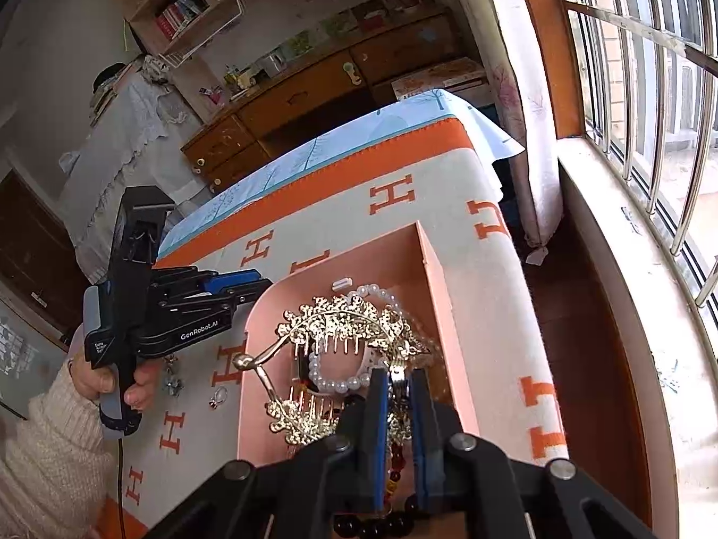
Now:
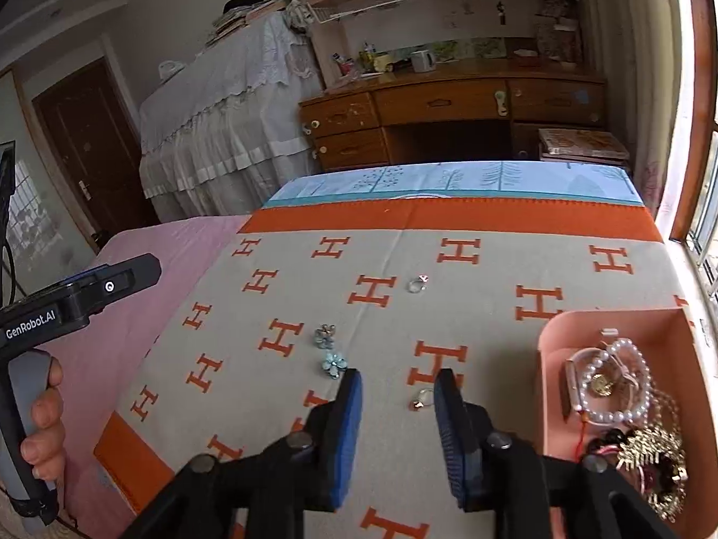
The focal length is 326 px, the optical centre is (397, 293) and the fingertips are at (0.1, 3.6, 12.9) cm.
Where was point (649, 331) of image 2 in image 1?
[396, 260]
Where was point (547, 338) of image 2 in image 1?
[254, 316]
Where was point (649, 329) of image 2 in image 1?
[395, 257]
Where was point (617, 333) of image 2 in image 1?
[350, 281]
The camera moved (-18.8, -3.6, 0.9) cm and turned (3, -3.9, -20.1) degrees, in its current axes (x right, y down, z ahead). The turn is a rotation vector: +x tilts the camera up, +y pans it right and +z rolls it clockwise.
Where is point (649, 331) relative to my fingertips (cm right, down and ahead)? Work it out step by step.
Same point in image 1: (396, 260)
Lens distortion: too large to triangulate
Estimated depth: about 20.6 cm
Right of the camera: about 20.6 cm
Down from the camera: about 3.2 cm
Offset = (right, down, depth) - fingertips = (20.6, 3.2, 20.6) - (0.1, 3.6, 12.9) = (20.5, -0.4, 7.7) cm
Would the fingertips close on that exact spot? no
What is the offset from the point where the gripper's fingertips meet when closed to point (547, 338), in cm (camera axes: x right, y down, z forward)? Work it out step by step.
Same point in image 1: (254, 316)
Lens distortion: too large to triangulate
Estimated depth: about 21.9 cm
Right of the camera: about 11.0 cm
Down from the camera: about 3.3 cm
Offset = (right, down, depth) - fingertips = (11.0, 3.3, 21.9) - (0.1, 3.6, 12.9) = (10.9, -0.3, 9.0) cm
Would the fingertips close on that exact spot? no
